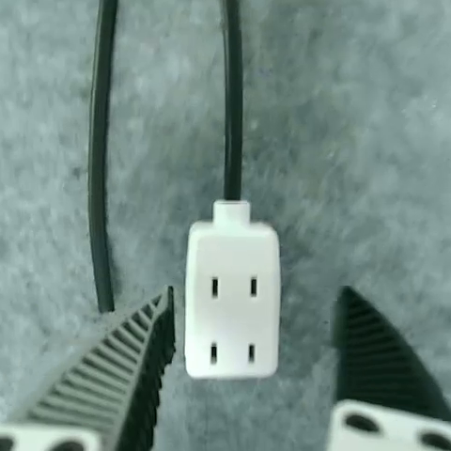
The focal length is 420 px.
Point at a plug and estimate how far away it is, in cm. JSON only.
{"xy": [232, 265], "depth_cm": 12.7}
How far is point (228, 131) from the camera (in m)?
0.143
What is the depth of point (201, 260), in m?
0.126
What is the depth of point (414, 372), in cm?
8.8
